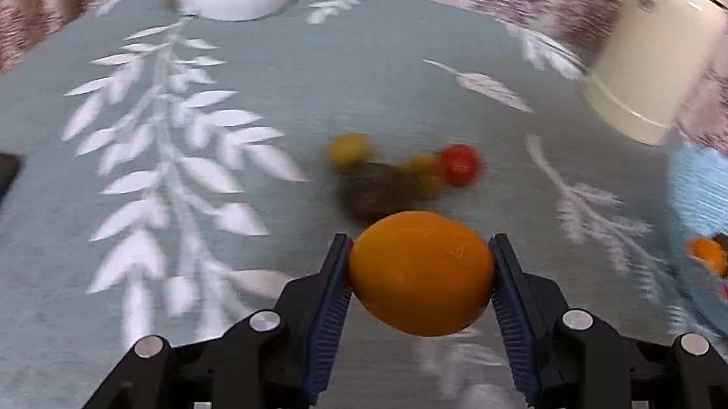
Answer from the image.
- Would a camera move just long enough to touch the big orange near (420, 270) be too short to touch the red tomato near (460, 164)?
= yes
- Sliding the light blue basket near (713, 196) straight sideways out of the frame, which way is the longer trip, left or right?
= left
